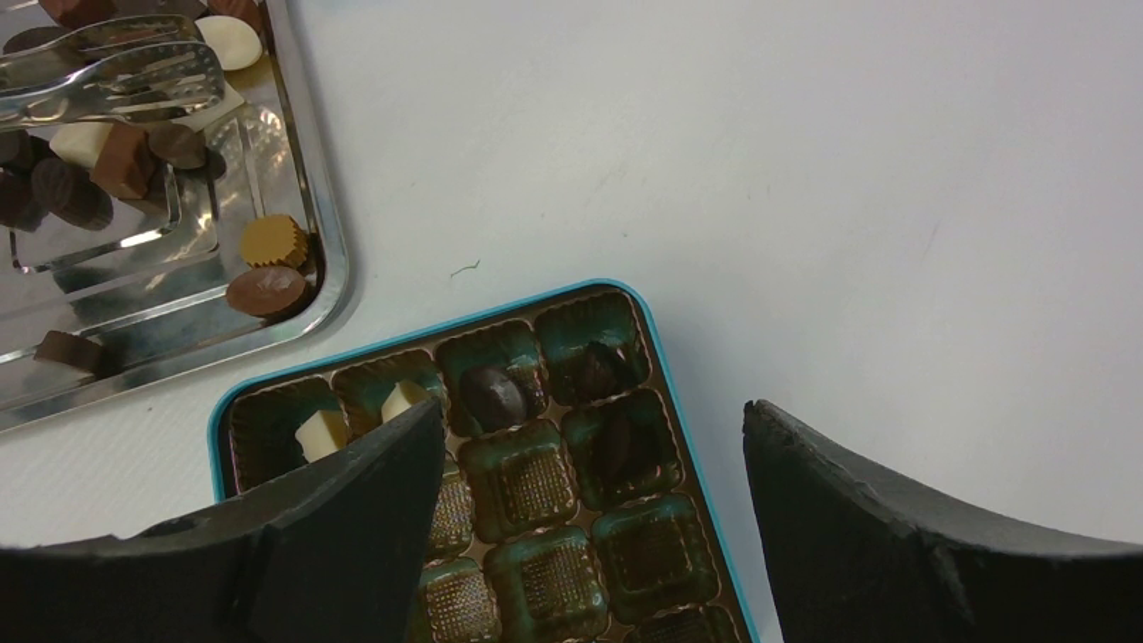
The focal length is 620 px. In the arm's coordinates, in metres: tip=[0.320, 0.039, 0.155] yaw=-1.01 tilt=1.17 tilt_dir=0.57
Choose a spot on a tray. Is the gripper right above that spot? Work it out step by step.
Tray: at (118, 284)
Spot straight below the gripper: (596, 461)
Error right in the picture ≈ -0.251 m
Error up in the picture ≈ 0.091 m
Picture right, in the arm's axes = (cos(yaw), sin(yaw)) = (cos(-1.01), sin(-1.01)) = (0.532, -0.847)
Picture up, in the arm's axes = (-sin(yaw), cos(yaw)) = (0.847, 0.532)
Move = error right · picture right + error up · picture up = -0.251 · (0.532, -0.847) + 0.091 · (0.847, 0.532) = (-0.056, 0.261) m
New position = tip + move = (0.320, 0.039) + (-0.056, 0.261) = (0.264, 0.300) m
Length of the move = √((-0.056)² + 0.261²) = 0.267 m
Lined up (within 0.02 m)? 0.267 ≥ 0.02, so no
